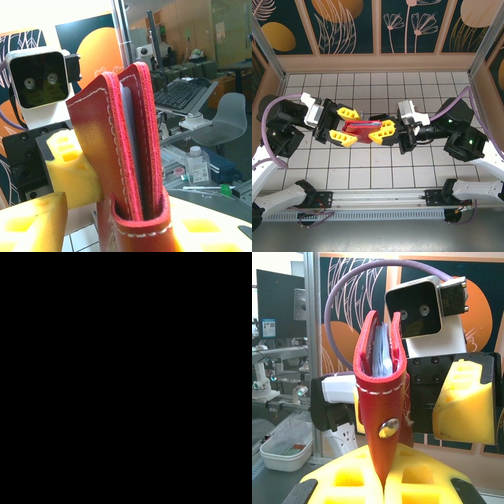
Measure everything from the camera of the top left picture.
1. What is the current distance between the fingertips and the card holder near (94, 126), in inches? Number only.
1.5
